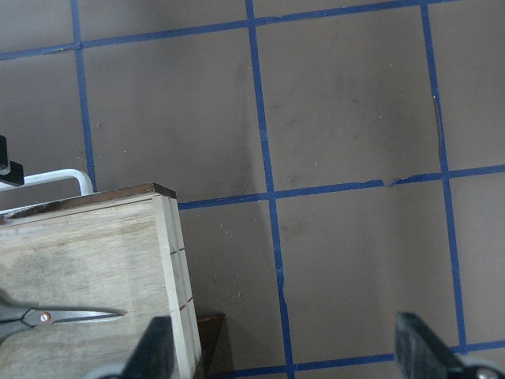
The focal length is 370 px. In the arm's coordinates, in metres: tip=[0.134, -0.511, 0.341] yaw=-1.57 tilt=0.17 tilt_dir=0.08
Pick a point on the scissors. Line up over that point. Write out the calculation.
Scissors: pixel (56, 316)
Going straight down, the gripper lands at: (269, 248)
Error right in the picture ~ -0.216 m
Error up in the picture ~ -0.049 m
Picture right, in the arm's axes = (cos(yaw), sin(yaw)) = (cos(-1.57), sin(-1.57)) = (0.001, -1.000)
Picture up, in the arm's axes = (-sin(yaw), cos(yaw)) = (1.000, 0.001)
Move = error right * picture right + error up * picture up = -0.216 * (0.001, -1.000) + (-0.049) * (1.000, 0.001) = (-0.049, 0.216) m
Goal = tip + move = (0.134, -0.511) + (-0.049, 0.216) = (0.085, -0.295) m
Length of the move = sqrt((-0.049)**2 + 0.216**2) = 0.221 m
Lined up before the move (within 0.02 m)? 0.221 >= 0.02, so no
